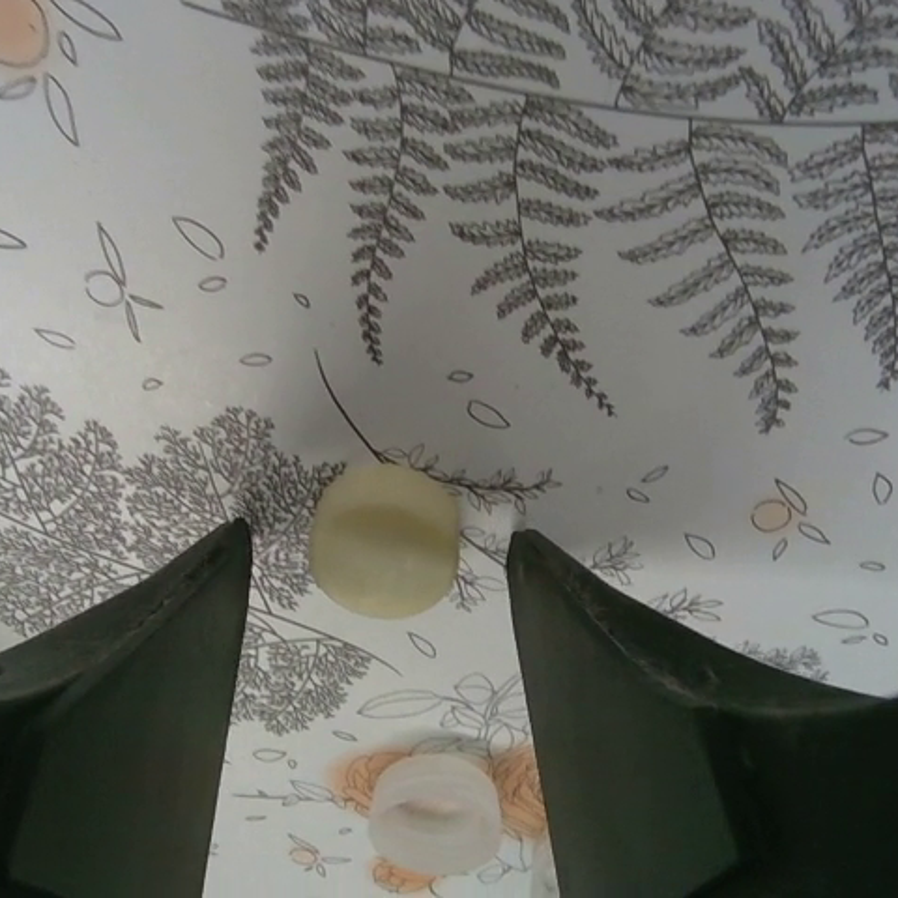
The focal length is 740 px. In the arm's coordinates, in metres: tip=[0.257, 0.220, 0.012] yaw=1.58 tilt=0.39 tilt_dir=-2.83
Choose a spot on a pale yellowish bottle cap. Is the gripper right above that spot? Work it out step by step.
Pale yellowish bottle cap: pixel (384, 539)
Going straight down, the gripper lands at: (378, 540)
Error right in the picture ≈ 0.002 m
Error up in the picture ≈ 0.006 m
Picture right, in the arm's axes = (cos(yaw), sin(yaw)) = (cos(1.58), sin(1.58)) = (-0.009, 1.000)
Picture up, in the arm's axes = (-sin(yaw), cos(yaw)) = (-1.000, -0.009)
Move = error right · picture right + error up · picture up = 0.002 · (-0.009, 1.000) + 0.006 · (-1.000, -0.009) = (-0.006, 0.002) m
Goal = tip + move = (0.257, 0.220) + (-0.006, 0.002) = (0.251, 0.222) m
Distance to move = √((-0.006)² + 0.002²) = 0.006 m
Lined up (within 0.02 m)? 0.006 < 0.02, so yes
